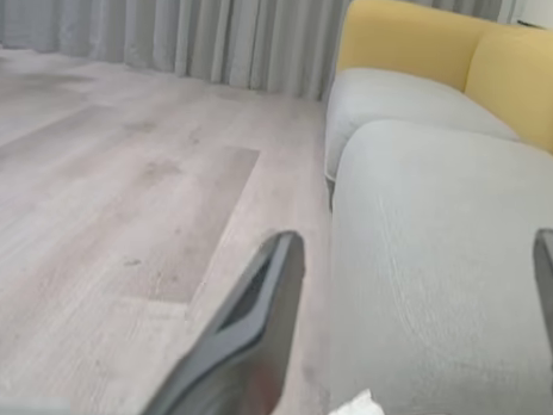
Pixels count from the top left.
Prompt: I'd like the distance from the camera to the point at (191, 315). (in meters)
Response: 1.153 meters.

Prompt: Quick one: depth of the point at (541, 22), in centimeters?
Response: 261.2 centimeters.

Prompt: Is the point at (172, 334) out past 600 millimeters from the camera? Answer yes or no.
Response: Yes.

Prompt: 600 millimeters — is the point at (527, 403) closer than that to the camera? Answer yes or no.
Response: Yes.

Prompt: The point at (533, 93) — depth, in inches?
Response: 68.2 inches.

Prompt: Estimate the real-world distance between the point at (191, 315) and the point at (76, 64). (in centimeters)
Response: 260.6 centimeters.

